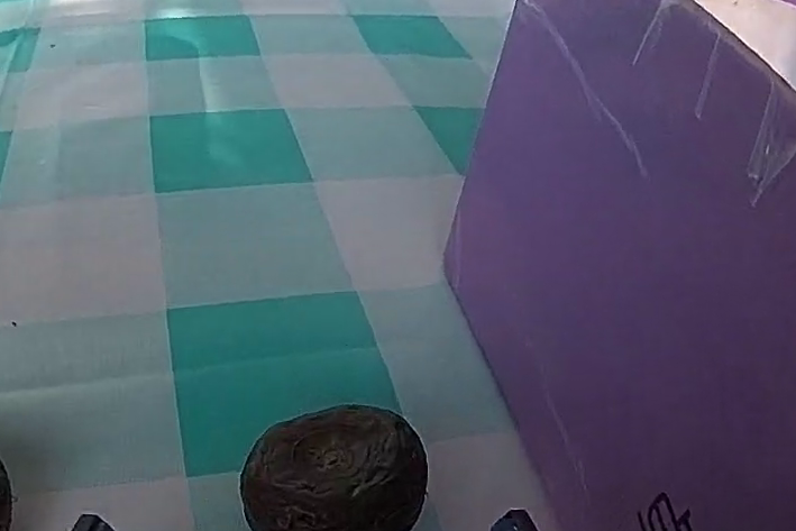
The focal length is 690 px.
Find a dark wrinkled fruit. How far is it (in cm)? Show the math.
Location: (329, 483)
Endpoints: (240, 485), (426, 485)
Size in the image = 426 - 240 = 186 px
Actual size ≈ 3.7 cm
Distance from the camera = focal length * actual size / size in the image = 690 * 3.7 / 186 = 13.7 cm
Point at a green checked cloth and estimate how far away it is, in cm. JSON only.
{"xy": [85, 78], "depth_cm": 28.8}
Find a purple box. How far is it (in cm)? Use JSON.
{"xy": [790, 432], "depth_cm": 7.6}
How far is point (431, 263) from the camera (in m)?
0.219
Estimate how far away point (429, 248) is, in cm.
22.4
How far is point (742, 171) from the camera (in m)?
0.080
